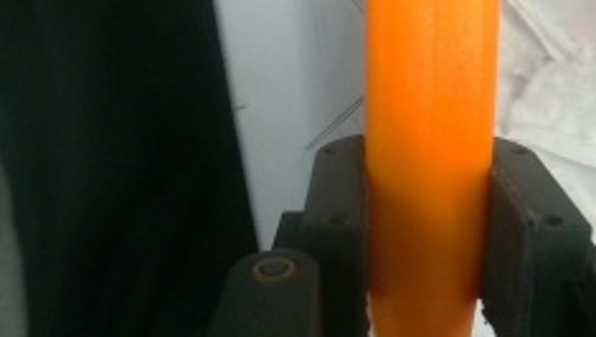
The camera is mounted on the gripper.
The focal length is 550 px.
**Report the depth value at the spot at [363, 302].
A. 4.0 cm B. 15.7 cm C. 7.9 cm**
C. 7.9 cm

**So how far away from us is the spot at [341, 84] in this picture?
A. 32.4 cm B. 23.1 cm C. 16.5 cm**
C. 16.5 cm

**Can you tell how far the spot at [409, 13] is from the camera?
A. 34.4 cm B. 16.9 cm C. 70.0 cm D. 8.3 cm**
D. 8.3 cm

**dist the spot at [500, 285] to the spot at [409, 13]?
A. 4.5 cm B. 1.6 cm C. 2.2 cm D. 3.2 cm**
A. 4.5 cm

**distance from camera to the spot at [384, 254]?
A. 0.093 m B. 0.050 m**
A. 0.093 m

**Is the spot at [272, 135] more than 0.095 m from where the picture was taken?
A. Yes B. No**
A. Yes

